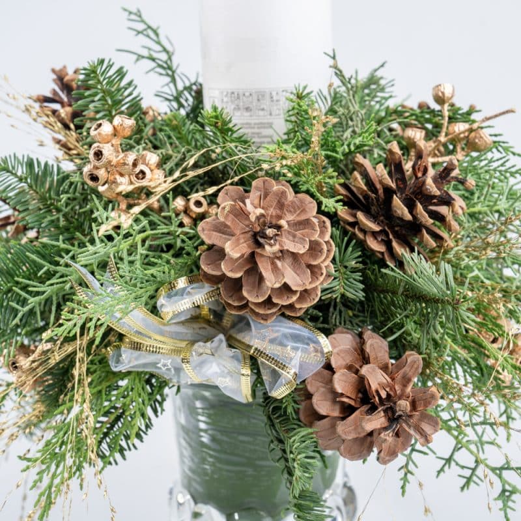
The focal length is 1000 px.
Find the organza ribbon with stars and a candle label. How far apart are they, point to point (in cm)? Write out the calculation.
Organza ribbon with stars: pixel (208, 339), depth ≈ 53.6 cm
Candle label: pixel (253, 110), depth ≈ 55.6 cm
Offset in the image plane ≈ 12.8 cm
Depth offset = 55.6 − 53.6 = 2.0 cm
Straight-line distance = √(offset in the image plane² + depth offset²) = √(12.8² + 2.0²) = 13.0 cm
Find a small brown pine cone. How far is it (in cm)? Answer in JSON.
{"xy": [267, 250], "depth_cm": 46.6}
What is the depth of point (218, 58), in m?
0.556
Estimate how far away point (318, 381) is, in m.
0.500
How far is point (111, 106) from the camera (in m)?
0.541
